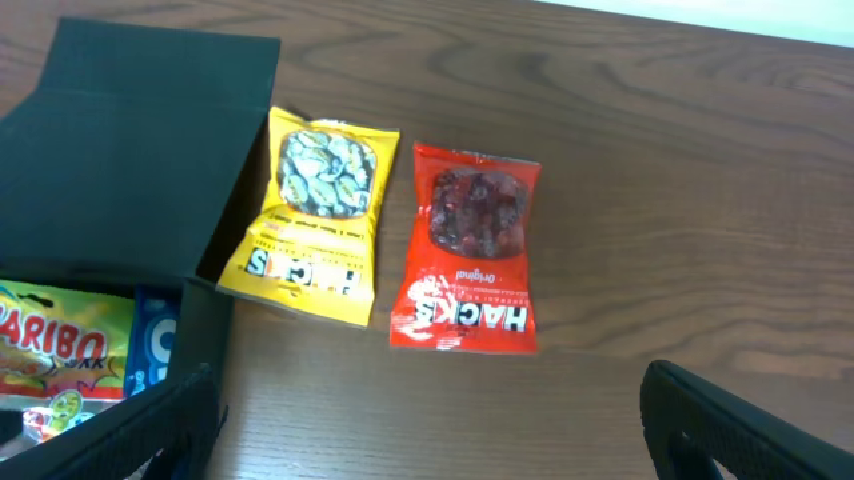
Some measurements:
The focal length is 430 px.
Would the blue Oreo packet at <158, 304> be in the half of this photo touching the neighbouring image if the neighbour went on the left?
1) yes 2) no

1

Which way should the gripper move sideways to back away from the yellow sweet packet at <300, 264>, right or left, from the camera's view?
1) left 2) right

2

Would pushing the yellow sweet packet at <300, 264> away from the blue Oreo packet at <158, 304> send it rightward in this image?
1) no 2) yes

2

